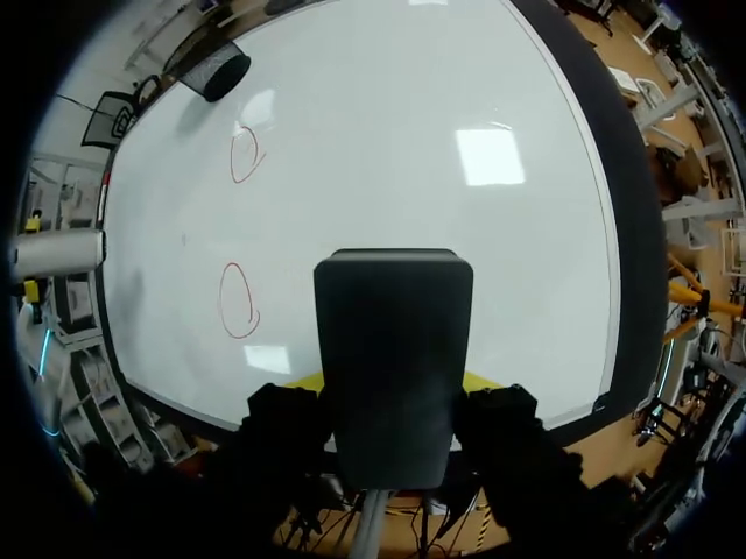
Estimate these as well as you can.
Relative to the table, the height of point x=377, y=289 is 11.4 cm.
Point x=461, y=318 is 11.0 cm above the table.
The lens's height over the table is 18.3 cm.
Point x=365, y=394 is 11.1 cm above the table.
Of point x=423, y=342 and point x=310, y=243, point x=423, y=342 is higher.
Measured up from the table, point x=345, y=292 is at 11.5 cm.
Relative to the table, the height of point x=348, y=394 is 11.2 cm.
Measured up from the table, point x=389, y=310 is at 11.3 cm.
